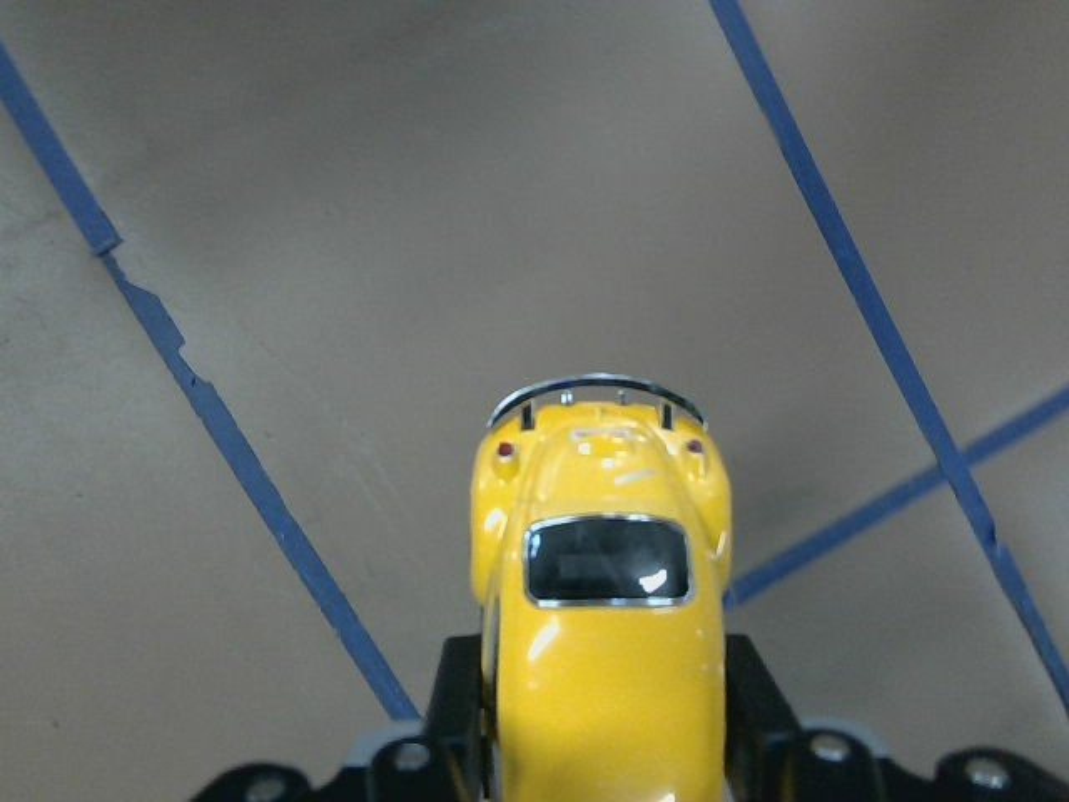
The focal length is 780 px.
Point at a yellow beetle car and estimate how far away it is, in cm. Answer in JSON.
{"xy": [603, 493], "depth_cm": 12.6}
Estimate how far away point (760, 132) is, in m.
0.29
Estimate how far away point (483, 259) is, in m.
0.29
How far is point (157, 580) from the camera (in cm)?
28.5
